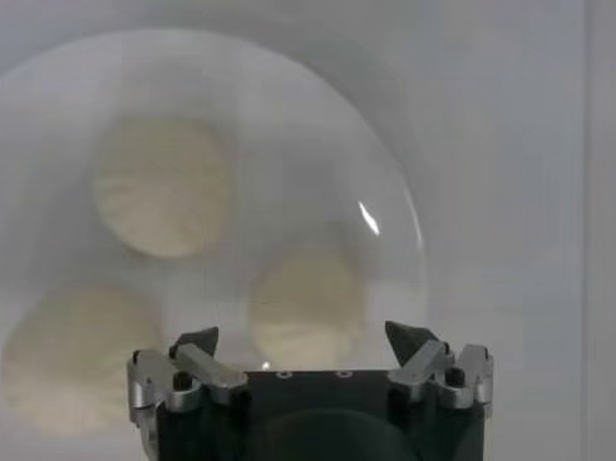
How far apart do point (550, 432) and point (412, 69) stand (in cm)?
33.8

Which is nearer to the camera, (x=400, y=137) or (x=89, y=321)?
(x=89, y=321)

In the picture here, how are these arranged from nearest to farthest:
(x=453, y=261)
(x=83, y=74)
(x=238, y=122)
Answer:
(x=83, y=74) → (x=238, y=122) → (x=453, y=261)

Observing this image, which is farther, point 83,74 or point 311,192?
point 311,192

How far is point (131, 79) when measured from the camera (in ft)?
0.768

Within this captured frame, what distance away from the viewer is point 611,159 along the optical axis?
382mm

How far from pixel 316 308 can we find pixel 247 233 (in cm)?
7.2

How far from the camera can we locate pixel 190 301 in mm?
260

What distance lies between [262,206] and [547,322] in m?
0.277

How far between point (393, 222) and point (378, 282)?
0.044 m

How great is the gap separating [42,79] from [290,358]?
0.224 meters

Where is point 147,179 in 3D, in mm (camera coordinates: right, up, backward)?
(-98, 31, -248)

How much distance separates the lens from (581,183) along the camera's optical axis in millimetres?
379

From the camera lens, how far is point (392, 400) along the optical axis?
14.9 cm

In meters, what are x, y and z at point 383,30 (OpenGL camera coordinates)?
(0.054, 0.145, -0.306)

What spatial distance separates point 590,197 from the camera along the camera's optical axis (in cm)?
37.8

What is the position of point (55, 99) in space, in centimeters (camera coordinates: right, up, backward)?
(-13.8, 7.2, -22.0)

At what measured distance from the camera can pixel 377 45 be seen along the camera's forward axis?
305mm

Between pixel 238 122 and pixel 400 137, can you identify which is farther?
pixel 400 137

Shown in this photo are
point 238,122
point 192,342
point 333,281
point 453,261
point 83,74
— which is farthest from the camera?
point 453,261

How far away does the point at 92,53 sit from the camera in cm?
22.2

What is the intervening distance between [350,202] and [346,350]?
10.6 centimetres

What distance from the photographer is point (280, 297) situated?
28.1 cm
